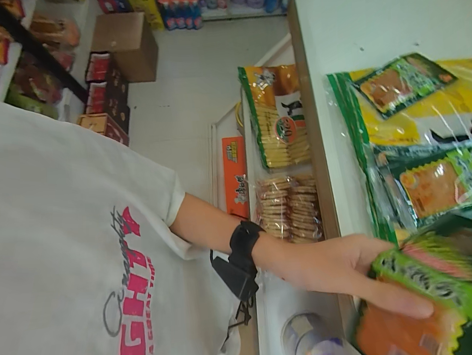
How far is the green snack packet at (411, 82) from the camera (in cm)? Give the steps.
Edges: (353, 86), (457, 77)
True size ~ 19.1 cm
Size in pixels = sqrt((457 - 353)**2 + (86 - 77)**2) = 104 px
Focal length ~ 230 px
Depth = focal length * true size / size in pixels = 230 * 19.1 / 104 = 42.2 cm
